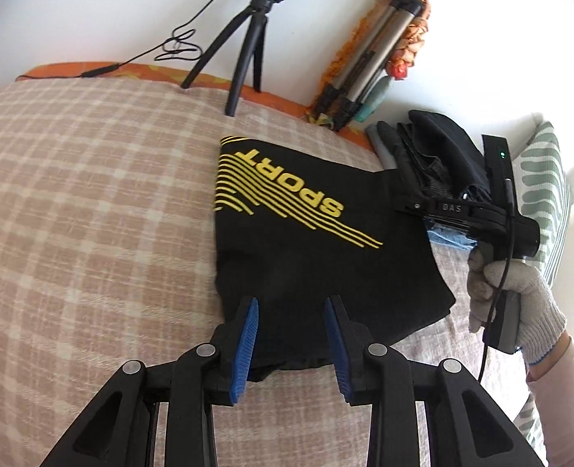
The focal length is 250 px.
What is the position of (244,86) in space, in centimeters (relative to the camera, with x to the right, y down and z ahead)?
(-7.9, -26.7, 40.1)

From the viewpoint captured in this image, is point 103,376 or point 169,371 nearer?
point 169,371

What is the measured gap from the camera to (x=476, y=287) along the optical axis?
19.5 cm

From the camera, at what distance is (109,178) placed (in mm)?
183

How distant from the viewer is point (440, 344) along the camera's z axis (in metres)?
0.24

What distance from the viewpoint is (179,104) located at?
284 mm

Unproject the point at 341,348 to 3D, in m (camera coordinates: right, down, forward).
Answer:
(0.019, 0.040, 0.081)

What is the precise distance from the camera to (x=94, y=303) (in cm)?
12.9

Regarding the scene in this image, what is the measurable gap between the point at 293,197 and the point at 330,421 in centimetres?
20.6

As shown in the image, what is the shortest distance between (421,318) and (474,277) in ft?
0.23

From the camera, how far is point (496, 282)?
17.5 cm

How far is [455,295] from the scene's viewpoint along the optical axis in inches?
12.40

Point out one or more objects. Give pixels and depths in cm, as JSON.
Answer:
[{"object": "plaid blanket", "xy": [92, 211], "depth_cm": 16.1}]

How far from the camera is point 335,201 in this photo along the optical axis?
0.28m

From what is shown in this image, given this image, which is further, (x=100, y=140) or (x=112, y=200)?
(x=100, y=140)

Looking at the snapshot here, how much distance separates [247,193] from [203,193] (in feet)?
0.14

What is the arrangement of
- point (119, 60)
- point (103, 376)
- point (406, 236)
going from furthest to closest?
point (119, 60) → point (406, 236) → point (103, 376)

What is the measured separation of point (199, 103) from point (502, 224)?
0.38m
